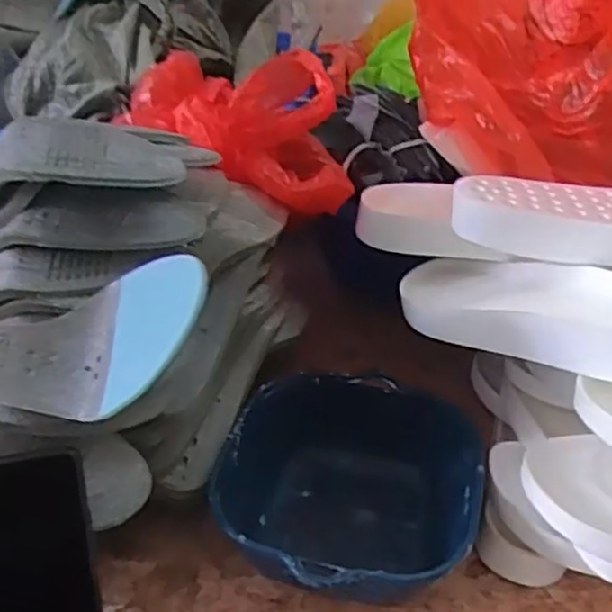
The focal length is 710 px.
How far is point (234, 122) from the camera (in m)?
0.579
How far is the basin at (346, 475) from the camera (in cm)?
53.7
